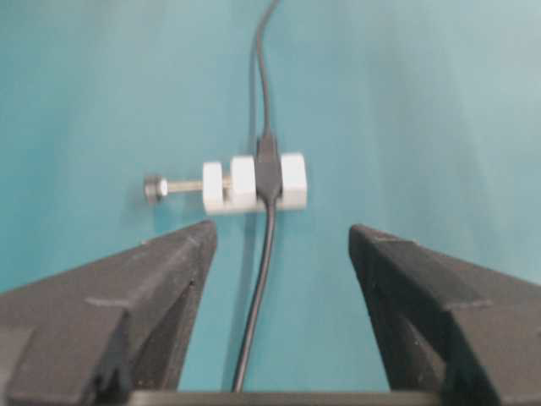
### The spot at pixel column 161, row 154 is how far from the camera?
15.2 in.

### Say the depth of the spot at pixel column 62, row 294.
3.3 in.

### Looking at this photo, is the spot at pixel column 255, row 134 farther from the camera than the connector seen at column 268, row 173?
Yes.

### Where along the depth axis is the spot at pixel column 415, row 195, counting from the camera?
14.3 in.

